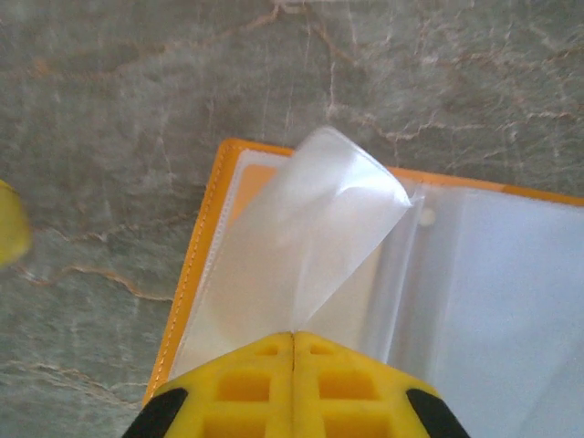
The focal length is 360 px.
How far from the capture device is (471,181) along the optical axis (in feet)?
0.391

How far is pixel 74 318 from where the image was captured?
147 mm

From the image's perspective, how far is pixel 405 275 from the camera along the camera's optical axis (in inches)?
4.49

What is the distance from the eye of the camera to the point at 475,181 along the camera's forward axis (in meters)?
0.119

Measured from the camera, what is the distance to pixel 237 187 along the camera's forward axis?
0.450 ft

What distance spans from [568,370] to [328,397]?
74 millimetres

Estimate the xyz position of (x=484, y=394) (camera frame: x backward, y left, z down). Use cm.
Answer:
(-10.1, -5.4, 5.1)

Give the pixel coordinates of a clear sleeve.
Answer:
[310, 228]

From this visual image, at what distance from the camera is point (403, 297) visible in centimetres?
11.3

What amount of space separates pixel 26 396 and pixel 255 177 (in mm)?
131

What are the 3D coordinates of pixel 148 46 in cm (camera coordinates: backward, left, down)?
(-16.3, 6.8, -7.8)

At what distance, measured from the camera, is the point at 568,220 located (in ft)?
0.346

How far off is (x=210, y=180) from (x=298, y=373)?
93 mm

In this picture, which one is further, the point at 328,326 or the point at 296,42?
the point at 296,42

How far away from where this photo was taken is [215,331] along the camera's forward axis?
0.126 m

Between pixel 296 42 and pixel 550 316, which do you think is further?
pixel 296 42

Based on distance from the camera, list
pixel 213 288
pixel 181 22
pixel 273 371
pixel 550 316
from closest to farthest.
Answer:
pixel 273 371 < pixel 550 316 < pixel 213 288 < pixel 181 22

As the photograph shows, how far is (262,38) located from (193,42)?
0.106ft
